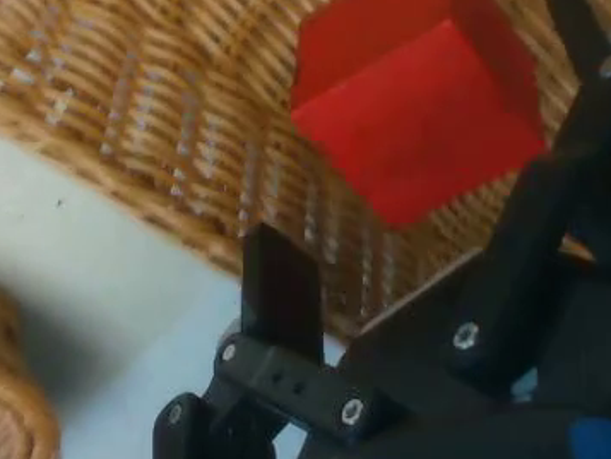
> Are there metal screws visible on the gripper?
Yes, there are.
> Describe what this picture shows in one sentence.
A black robot gripper is in front of a red cube and a tan woven wicker basket, with a pale surface at the lower left.
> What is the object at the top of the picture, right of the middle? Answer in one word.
Cube
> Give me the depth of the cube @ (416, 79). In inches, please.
10.5 inches
